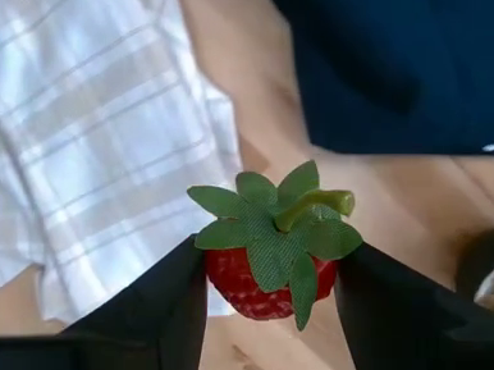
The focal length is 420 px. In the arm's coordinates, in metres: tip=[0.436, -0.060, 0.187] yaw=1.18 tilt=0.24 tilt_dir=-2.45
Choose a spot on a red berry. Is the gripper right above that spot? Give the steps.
Red berry: pixel (259, 284)
Where the gripper would land: (276, 249)
Offset right in the picture ~ -0.001 m
Offset up in the picture ~ 0.001 m
Picture right, in the arm's axes = (cos(yaw), sin(yaw)) = (cos(1.18), sin(1.18)) = (0.381, 0.925)
Picture up, in the arm's axes = (-sin(yaw), cos(yaw)) = (-0.925, 0.381)
Move = offset right * picture right + offset up * picture up = -0.001 * (0.381, 0.925) + 0.001 * (-0.925, 0.381) = (-0.001, -0.001) m
Goal = tip + move = (0.436, -0.060) + (-0.001, -0.001) = (0.435, -0.061) m
Length of the move = sqrt((-0.001)**2 + (-0.001)**2) = 0.001 m
Lined up (within 0.02 m)? 0.001 < 0.02, so yes
